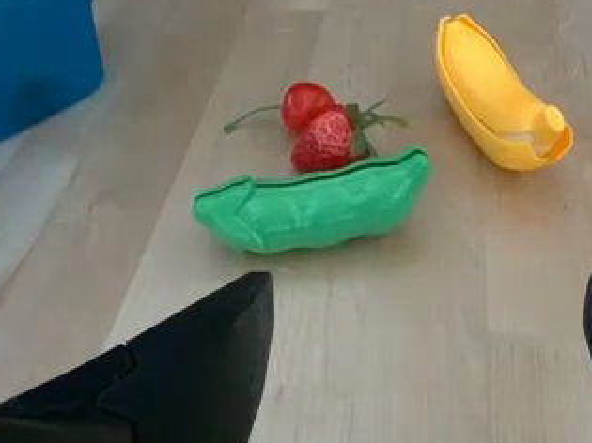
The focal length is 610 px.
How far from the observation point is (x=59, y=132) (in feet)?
1.004

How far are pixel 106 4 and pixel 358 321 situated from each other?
0.880ft

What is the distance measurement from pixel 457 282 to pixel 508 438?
0.062 m

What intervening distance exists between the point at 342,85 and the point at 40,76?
0.145 metres

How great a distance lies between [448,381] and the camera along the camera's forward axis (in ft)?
0.679

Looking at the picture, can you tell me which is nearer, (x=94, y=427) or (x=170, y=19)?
(x=94, y=427)

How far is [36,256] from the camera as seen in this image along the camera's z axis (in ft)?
0.845

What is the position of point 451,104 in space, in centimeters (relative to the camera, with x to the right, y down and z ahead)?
(7.4, -5.5, 27.9)

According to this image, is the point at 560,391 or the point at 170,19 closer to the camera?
the point at 560,391

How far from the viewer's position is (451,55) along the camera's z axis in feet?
0.905

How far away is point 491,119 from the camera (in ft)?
0.830

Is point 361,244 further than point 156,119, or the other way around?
point 156,119

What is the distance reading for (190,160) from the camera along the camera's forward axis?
0.287 m

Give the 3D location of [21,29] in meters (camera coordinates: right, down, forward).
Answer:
(-0.120, -0.085, 0.281)

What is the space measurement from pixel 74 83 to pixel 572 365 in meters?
0.264

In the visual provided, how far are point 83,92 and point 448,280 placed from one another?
209mm

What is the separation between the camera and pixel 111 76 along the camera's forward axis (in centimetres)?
33.4

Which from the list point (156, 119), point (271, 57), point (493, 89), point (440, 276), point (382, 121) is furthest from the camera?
point (271, 57)

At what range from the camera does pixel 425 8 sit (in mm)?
356

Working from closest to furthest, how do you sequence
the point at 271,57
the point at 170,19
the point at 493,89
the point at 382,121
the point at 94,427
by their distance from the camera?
the point at 94,427 → the point at 493,89 → the point at 382,121 → the point at 271,57 → the point at 170,19

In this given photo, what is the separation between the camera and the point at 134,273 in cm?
24.8

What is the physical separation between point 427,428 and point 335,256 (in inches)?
3.04

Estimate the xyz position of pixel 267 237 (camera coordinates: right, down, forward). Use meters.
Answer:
(-0.010, 0.006, 0.233)
